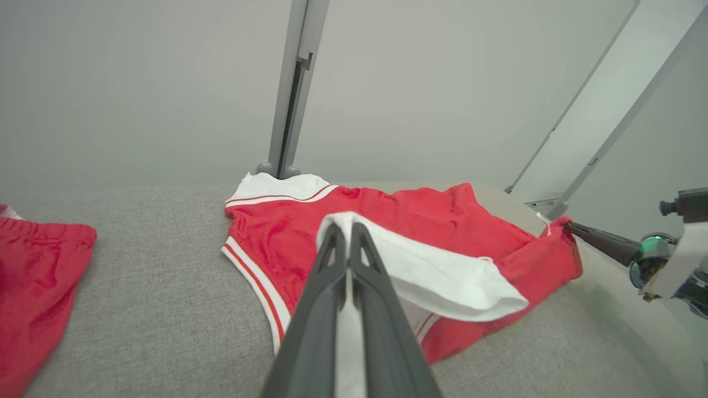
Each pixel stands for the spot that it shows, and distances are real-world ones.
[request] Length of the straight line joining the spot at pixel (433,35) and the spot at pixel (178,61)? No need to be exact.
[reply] 55 centimetres
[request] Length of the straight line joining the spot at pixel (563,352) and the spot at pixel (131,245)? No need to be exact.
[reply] 43 centimetres
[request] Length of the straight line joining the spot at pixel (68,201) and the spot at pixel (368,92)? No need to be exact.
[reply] 58 centimetres
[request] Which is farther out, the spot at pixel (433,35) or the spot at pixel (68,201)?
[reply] The spot at pixel (433,35)
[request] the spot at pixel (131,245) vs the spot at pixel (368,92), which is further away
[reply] The spot at pixel (368,92)
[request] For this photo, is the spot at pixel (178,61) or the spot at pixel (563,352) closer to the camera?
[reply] The spot at pixel (563,352)
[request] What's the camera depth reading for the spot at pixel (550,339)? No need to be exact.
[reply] 29 centimetres
